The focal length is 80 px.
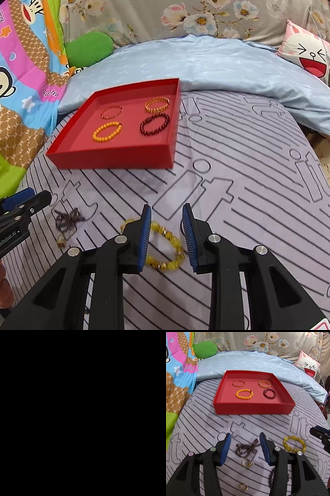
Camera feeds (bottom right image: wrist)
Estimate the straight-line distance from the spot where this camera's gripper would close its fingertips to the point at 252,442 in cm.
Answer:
6.2

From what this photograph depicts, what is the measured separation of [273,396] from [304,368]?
98.2cm

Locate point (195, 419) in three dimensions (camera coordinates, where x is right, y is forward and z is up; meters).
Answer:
(-0.161, 0.199, -0.017)

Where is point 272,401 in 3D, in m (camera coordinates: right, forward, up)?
(0.094, 0.280, 0.048)

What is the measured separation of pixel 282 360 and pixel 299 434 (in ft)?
3.567

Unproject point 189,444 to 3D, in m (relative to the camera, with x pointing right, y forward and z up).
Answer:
(-0.153, 0.149, -0.082)

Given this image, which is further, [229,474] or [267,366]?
[267,366]

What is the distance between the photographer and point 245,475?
5.06 inches

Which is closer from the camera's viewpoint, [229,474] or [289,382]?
[229,474]

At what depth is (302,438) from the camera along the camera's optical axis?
19.1cm

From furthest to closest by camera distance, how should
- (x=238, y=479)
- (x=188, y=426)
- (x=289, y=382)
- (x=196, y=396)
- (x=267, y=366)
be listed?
(x=267, y=366)
(x=289, y=382)
(x=196, y=396)
(x=188, y=426)
(x=238, y=479)

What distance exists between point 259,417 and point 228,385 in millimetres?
205

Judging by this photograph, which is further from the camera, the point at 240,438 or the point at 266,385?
the point at 266,385

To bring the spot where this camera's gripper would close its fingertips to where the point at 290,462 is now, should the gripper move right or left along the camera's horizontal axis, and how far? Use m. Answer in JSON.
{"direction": "right", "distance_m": 0.053}

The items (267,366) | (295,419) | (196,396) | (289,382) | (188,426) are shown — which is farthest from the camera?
(267,366)

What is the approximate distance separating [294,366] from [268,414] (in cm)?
104.6

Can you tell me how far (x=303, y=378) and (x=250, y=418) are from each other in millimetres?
651

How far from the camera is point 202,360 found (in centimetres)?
54.5

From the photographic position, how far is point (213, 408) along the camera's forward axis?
9.25 inches

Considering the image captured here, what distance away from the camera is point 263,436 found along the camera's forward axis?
0.106 metres

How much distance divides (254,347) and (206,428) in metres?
1.161

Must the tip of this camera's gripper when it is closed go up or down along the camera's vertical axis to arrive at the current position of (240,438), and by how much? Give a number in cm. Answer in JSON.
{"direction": "down", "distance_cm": 2.5}

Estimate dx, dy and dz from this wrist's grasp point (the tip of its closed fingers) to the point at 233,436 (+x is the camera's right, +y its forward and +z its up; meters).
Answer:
(-0.029, 0.055, -0.021)

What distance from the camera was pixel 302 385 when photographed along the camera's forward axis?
0.428m

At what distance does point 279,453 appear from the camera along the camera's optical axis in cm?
6.7

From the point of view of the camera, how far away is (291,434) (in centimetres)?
20.0

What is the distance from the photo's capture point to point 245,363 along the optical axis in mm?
458
